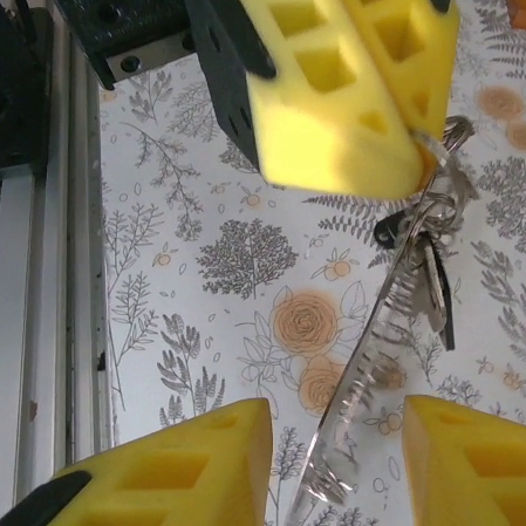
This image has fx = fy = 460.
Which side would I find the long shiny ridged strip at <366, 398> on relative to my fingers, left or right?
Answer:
right
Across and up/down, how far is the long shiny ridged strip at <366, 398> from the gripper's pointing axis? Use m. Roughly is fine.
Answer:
right 0.02 metres, down 0.11 metres
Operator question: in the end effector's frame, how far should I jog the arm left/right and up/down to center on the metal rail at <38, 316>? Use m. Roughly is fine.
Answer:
left 0.18 metres, down 0.08 metres
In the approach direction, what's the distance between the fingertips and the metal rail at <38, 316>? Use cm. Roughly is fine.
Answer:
about 16 centimetres
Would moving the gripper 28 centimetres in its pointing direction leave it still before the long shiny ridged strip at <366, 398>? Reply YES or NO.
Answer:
NO
